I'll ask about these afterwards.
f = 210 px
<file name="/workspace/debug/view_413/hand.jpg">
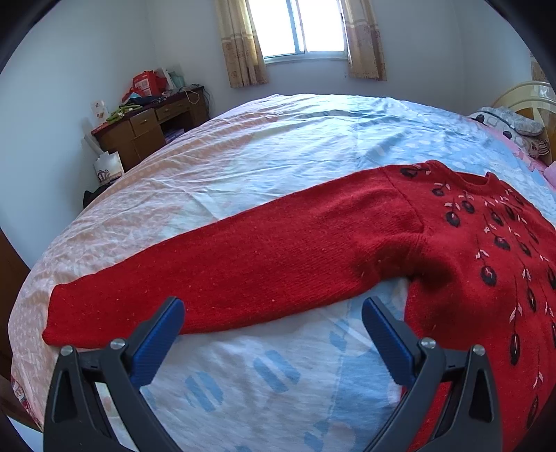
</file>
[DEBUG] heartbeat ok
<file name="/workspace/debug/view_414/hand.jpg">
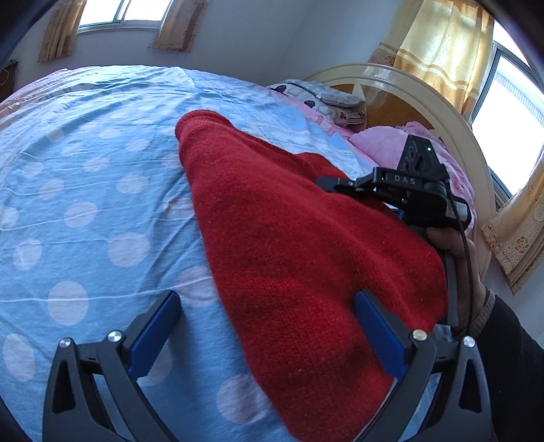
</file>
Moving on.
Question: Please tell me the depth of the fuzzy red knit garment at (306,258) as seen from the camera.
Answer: 4.2 inches

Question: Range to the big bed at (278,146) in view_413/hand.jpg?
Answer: 15.6 inches

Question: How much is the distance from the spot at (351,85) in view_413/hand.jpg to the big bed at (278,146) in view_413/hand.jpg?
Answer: 72.5 inches

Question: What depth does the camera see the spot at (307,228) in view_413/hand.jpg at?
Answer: 8.1 inches

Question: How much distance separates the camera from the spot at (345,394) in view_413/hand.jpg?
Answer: 3.9 inches

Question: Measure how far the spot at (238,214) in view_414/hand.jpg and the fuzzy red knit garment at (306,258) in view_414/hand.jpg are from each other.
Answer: 1.7 inches

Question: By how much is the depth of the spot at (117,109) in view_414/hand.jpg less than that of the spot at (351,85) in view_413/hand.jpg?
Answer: 50.9 inches

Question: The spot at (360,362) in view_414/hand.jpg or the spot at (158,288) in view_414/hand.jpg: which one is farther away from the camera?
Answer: the spot at (158,288) in view_414/hand.jpg

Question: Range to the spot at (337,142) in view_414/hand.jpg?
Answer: 21.4 inches

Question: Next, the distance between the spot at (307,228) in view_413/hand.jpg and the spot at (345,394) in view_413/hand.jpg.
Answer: 5.9 inches

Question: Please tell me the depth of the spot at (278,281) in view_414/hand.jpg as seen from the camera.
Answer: 3.9 inches

